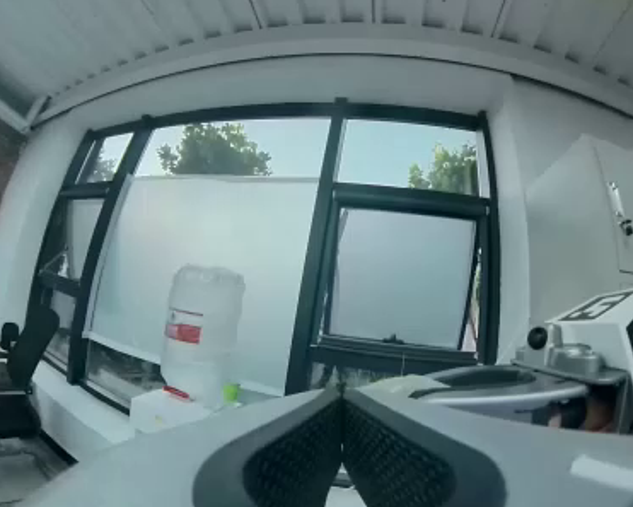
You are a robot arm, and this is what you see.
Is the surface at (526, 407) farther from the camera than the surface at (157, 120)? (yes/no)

no

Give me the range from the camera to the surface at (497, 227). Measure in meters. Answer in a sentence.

The camera sees the surface at (497, 227) at a depth of 1.16 m.

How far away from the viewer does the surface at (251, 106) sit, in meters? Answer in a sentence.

Along the camera's viewing axis, the surface at (251, 106) is 1.77 m out.

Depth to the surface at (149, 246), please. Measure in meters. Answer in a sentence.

The picture puts the surface at (149, 246) at a depth of 1.66 m.

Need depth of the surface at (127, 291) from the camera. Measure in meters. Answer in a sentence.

Looking through the camera, the surface at (127, 291) is about 1.62 m away.

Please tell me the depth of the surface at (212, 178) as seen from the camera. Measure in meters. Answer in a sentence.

The z-distance from the camera to the surface at (212, 178) is 1.69 m.

